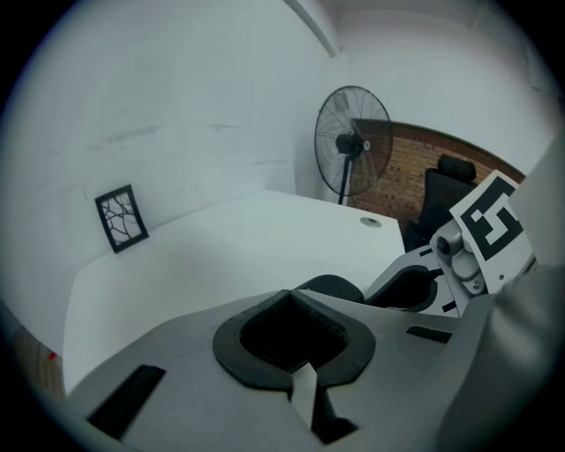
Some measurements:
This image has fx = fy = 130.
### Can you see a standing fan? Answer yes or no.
yes

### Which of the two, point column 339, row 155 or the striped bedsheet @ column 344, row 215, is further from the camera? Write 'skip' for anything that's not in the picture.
skip

